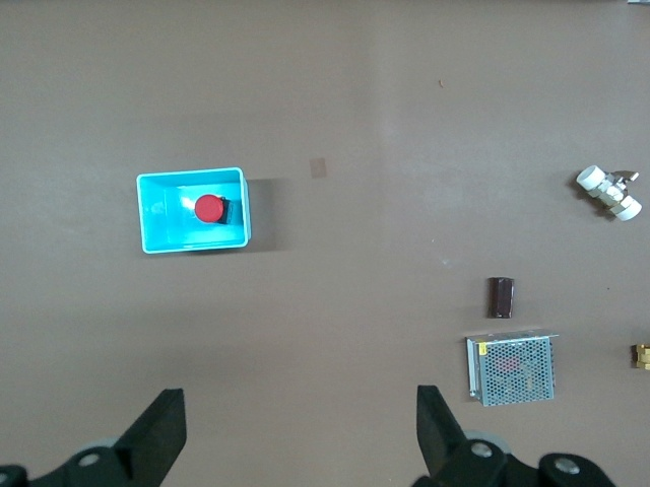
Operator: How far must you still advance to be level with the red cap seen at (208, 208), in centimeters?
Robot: about 37.0 cm
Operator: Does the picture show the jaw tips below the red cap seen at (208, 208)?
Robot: yes
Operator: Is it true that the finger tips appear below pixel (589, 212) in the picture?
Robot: yes
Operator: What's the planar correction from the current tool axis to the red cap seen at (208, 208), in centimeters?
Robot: 15.0 cm to the left, 8.3 cm up
